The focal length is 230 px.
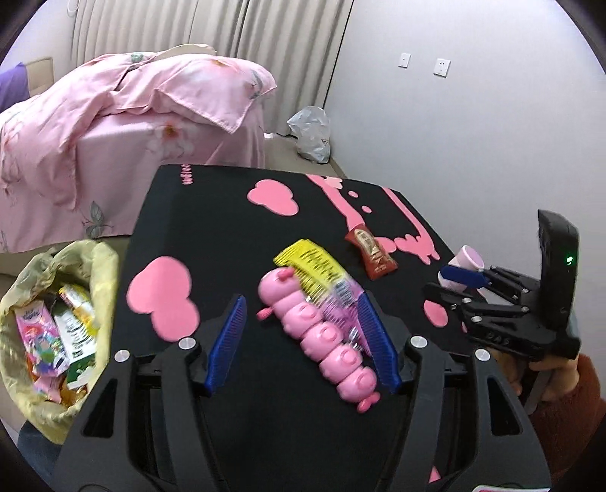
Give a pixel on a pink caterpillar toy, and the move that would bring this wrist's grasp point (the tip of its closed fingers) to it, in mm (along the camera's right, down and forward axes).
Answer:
[322,337], offset (18, 41, 42)

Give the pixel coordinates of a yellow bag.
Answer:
[53,325]

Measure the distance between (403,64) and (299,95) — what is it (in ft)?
3.931

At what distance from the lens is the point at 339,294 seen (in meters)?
0.216

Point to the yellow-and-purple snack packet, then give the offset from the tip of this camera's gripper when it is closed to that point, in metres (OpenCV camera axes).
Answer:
(322,272), offset (0.021, -0.005, 0.091)

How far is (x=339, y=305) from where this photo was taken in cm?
20.3

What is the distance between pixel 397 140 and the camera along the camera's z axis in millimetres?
1038

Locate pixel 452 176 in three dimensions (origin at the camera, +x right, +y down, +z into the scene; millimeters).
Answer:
(584, -250, 733)

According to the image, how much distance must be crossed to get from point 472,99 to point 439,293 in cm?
85.1

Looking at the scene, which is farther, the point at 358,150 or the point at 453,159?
the point at 358,150

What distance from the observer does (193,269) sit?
208 millimetres

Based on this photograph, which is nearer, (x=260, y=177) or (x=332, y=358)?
(x=332, y=358)

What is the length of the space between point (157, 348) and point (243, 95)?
0.385 metres

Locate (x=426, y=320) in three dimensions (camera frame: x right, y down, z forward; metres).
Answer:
(0.157, 0.098, 0.248)

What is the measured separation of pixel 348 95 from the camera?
4.942 ft

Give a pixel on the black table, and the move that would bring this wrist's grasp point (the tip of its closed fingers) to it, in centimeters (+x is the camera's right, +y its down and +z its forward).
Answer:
[227,235], offset (-8.3, -4.2, 12.5)

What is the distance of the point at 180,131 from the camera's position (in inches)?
13.31

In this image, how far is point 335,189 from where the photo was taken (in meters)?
0.423

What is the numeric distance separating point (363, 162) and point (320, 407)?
1.426 m

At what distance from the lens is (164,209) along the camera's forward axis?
250 mm
